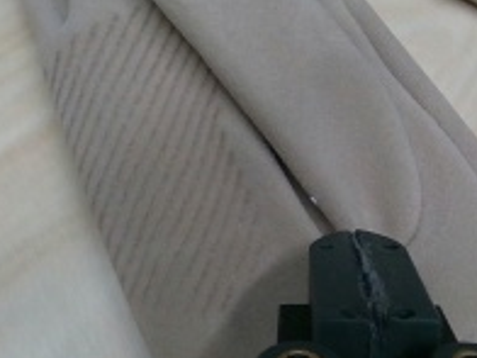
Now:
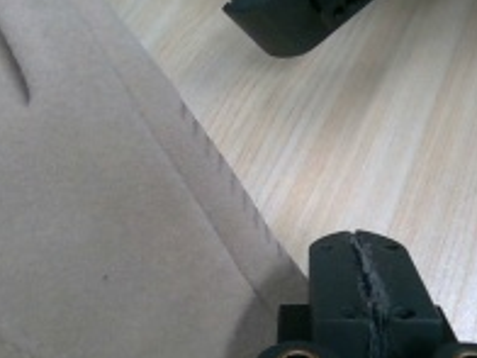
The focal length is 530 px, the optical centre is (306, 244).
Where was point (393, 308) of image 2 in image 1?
on the gripper
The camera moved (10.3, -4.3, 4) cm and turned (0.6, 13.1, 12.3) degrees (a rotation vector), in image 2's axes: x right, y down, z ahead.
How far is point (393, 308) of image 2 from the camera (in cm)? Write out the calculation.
In image 1: it moves with the camera, so can't triangulate
Depth by eye ≈ 8.1 cm
